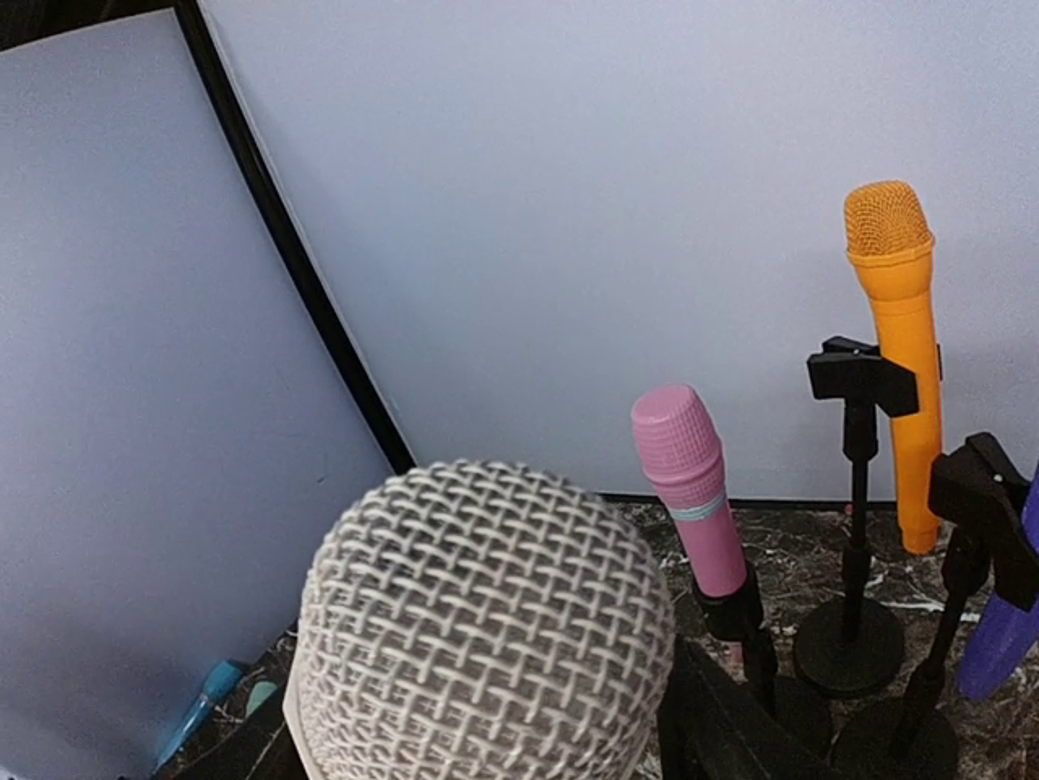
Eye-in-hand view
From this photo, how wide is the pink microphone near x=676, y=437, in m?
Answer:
approx. 0.036 m
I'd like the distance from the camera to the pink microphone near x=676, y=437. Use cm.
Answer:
approx. 26.7 cm
